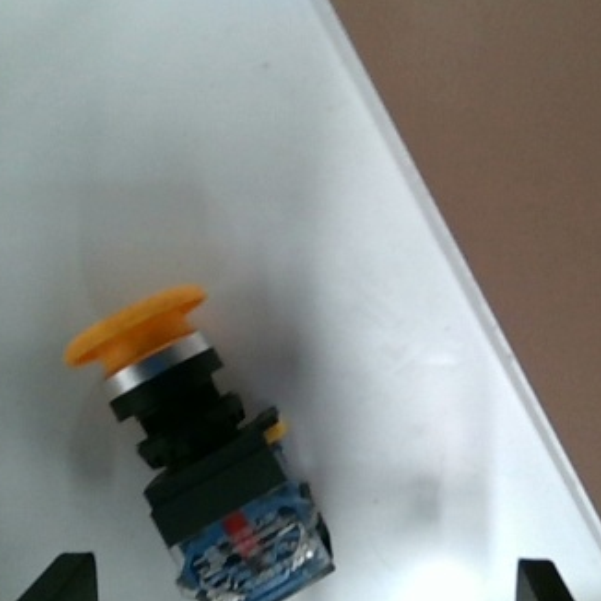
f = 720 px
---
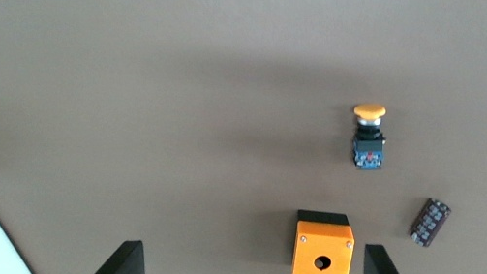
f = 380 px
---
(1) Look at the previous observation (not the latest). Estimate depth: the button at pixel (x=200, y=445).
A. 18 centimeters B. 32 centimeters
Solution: A
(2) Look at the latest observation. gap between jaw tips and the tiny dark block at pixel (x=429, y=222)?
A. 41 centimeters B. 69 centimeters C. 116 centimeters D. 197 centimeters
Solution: A
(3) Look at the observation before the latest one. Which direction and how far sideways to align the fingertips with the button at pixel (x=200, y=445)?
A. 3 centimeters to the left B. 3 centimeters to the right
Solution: A
